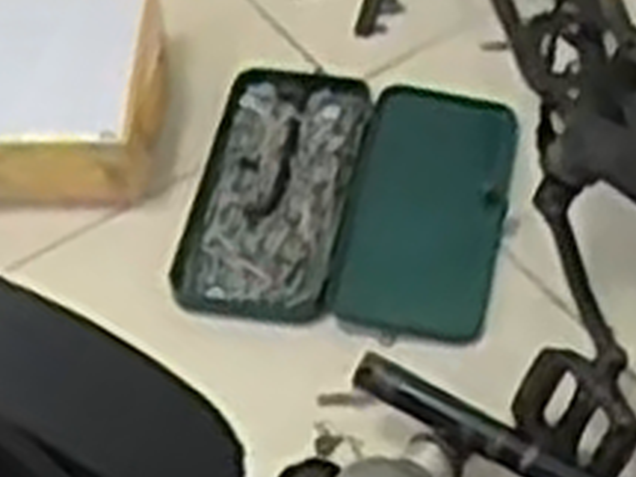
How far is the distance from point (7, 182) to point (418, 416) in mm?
398

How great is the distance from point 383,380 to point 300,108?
31.2cm

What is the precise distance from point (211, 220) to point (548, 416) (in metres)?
0.336

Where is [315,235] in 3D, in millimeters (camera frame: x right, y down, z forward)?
(-2, -2, 1348)

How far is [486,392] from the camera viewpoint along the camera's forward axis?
1.257 meters

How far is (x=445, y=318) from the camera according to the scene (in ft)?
4.257

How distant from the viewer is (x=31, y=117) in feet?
4.776

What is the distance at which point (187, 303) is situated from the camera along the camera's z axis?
1.318 m

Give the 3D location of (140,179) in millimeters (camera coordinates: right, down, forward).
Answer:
(-140, -47, 1372)

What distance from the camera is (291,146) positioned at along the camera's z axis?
1.409 m

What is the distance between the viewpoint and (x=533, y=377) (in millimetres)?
1201

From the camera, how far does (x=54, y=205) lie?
1.382 m

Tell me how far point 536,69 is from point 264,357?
295mm

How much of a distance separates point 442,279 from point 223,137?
0.241 meters

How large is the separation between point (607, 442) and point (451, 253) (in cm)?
22.9

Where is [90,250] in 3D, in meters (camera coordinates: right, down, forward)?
(-0.178, 0.009, 1.359)

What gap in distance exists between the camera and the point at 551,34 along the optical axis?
122.8cm

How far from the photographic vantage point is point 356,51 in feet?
4.907
